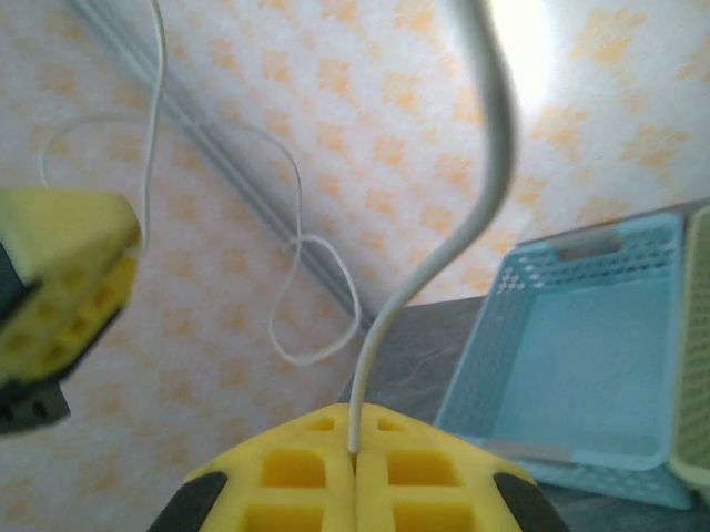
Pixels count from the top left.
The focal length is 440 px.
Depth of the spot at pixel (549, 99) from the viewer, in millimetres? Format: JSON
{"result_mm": 457}
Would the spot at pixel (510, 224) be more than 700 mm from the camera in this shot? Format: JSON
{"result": false}
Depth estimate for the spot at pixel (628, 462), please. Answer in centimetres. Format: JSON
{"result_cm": 30.6}
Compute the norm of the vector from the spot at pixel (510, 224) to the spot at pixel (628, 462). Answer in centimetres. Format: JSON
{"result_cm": 34.5}
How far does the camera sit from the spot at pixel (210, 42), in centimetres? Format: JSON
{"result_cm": 62.2}
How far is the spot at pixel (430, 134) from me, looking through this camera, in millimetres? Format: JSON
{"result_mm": 556}
